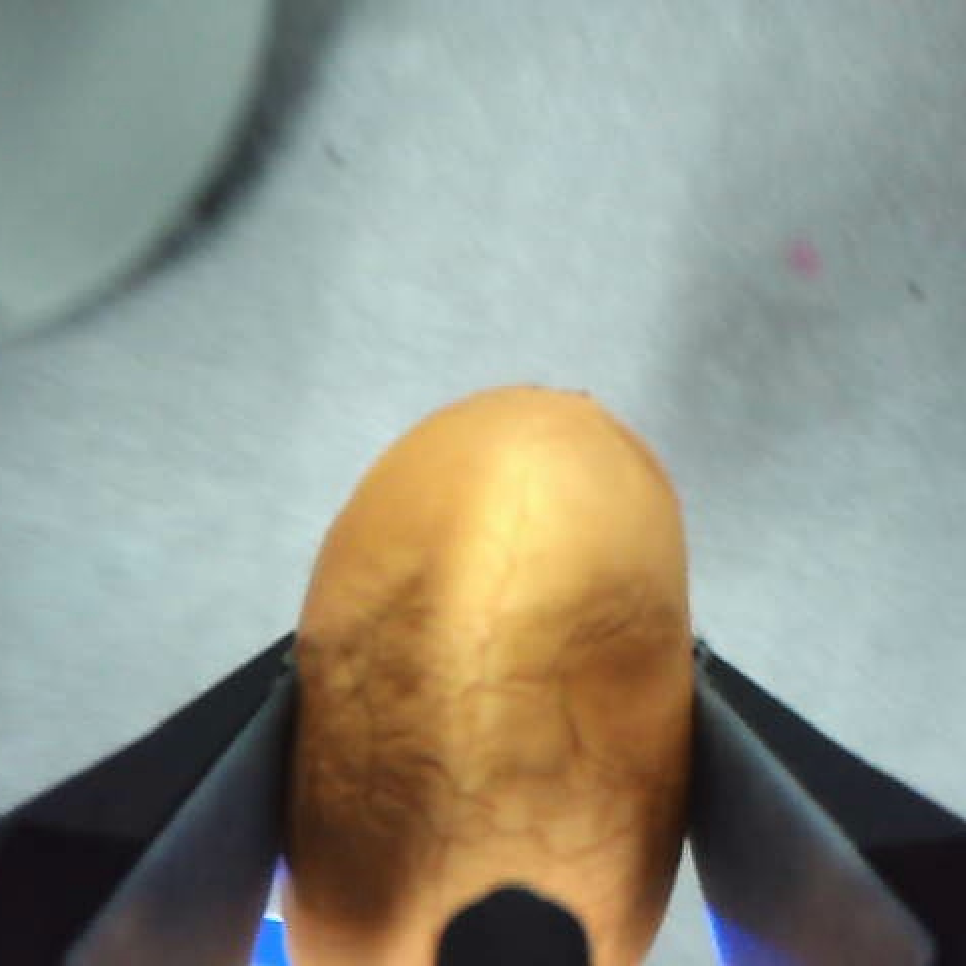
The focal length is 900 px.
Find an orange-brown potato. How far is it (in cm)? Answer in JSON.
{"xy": [496, 622], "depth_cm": 9.1}
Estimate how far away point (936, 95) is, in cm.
29.8
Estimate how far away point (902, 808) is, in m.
0.086
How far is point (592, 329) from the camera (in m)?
0.307
